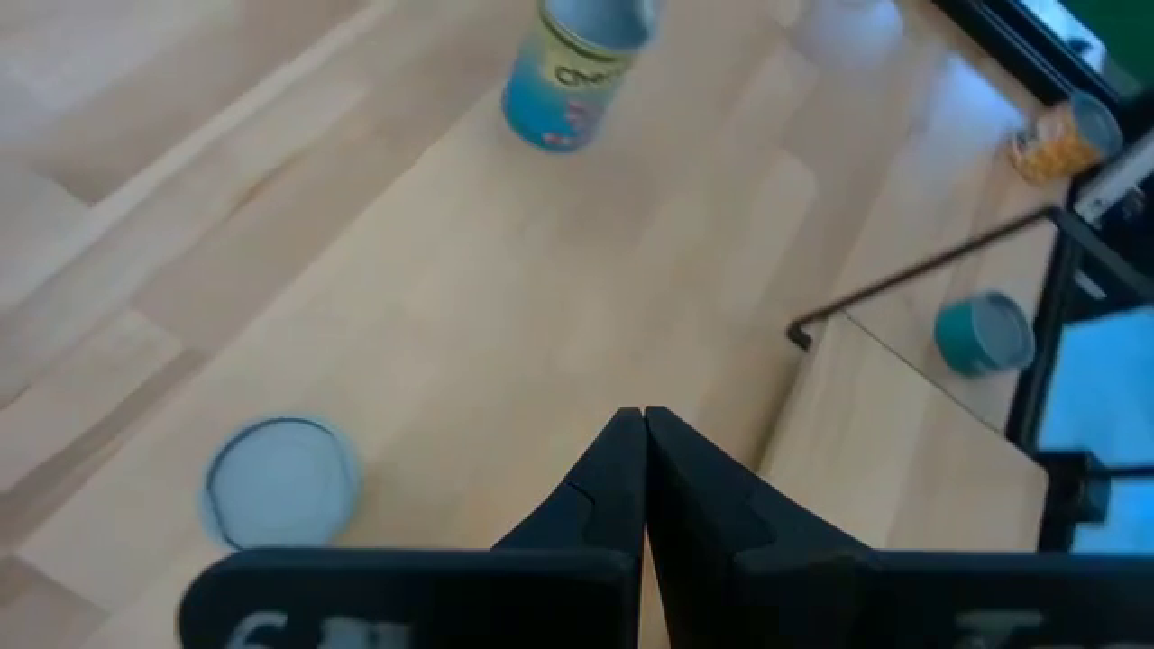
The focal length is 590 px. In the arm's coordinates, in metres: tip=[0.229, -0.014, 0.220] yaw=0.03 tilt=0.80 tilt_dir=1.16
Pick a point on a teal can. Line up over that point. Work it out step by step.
Teal can: at (983, 334)
Going straight down, the gripper lands at: (426, 507)
Gap right in the picture ≈ 0.395 m
Gap up in the picture ≈ 0.132 m
Picture right, in the arm's axes = (cos(yaw), sin(yaw)) = (cos(0.03), sin(0.03)) = (1.000, 0.030)
Picture up, in the arm's axes = (-sin(yaw), cos(yaw)) = (-0.030, 1.000)
Move = gap right × picture right + gap up × picture up = 0.395 × (1.000, 0.030) + 0.132 × (-0.030, 1.000) = (0.391, 0.144) m
Goal = tip + move = (0.229, -0.014) + (0.391, 0.144) = (0.620, 0.130) m
Distance to move = √(0.391² + 0.144²) = 0.417 m
Lined up to begin with (within 0.02 m)? 0.417 ≥ 0.02, so no
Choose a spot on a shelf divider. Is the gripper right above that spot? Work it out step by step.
Shelf divider: at (920, 273)
Going straight down, the gripper lands at: (426, 507)
Gap right in the picture ≈ 0.234 m
Gap up in the picture ≈ 0.122 m
Picture right, in the arm's axes = (cos(yaw), sin(yaw)) = (cos(0.03), sin(0.03)) = (1.000, 0.030)
Picture up, in the arm's axes = (-sin(yaw), cos(yaw)) = (-0.030, 1.000)
Move = gap right × picture right + gap up × picture up = 0.234 × (1.000, 0.030) + 0.122 × (-0.030, 1.000) = (0.230, 0.129) m
Goal = tip + move = (0.229, -0.014) + (0.230, 0.129) = (0.459, 0.115) m
Distance to move = √(0.230² + 0.129²) = 0.264 m
Lined up (within 0.02 m)? 0.264 ≥ 0.02, so no
